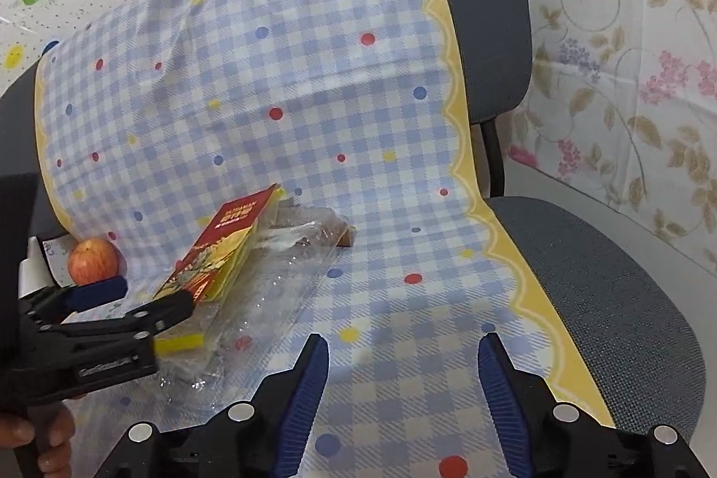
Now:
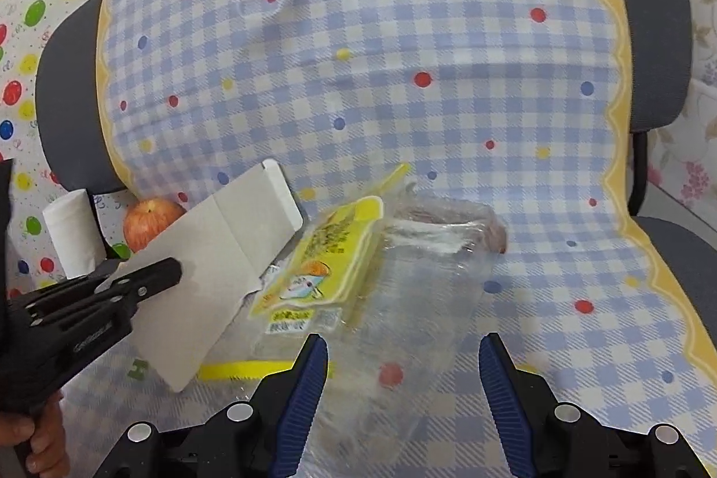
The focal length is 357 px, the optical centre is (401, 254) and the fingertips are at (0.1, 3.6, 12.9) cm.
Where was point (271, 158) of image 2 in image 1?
[171, 195]
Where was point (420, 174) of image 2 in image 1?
[288, 192]
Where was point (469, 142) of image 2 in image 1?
[323, 159]
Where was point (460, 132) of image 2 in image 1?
[313, 152]
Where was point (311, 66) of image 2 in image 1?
[192, 117]
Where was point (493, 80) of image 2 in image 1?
[333, 104]
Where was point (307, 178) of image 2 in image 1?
[201, 208]
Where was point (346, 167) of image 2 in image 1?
[229, 195]
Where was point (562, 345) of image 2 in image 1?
[385, 310]
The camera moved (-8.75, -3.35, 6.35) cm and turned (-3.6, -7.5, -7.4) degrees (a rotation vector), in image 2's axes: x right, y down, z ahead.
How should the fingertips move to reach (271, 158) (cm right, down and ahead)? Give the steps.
Match in image 1: (171, 195)
Lens distortion: too large to triangulate
Estimated depth ≈ 32.2 cm
Right of the camera ≈ -12.6 cm
Down from the camera ≈ -9.3 cm
Offset = (right, down, depth) − fingertips = (-12.6, -9.3, 32.2) − (0.1, 3.6, 12.9) = (-12.7, -12.9, 19.3) cm
Between the fingers? no
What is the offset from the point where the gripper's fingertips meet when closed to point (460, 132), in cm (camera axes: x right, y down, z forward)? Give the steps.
Match in image 1: (313, 152)
Lens distortion: too large to triangulate
Estimated depth ≈ 32.4 cm
Right of the camera ≈ 5.6 cm
Down from the camera ≈ -11.7 cm
Offset = (right, down, depth) − fingertips = (5.6, -11.7, 32.4) − (0.1, 3.6, 12.9) = (5.5, -15.3, 19.5) cm
Between the fingers? no
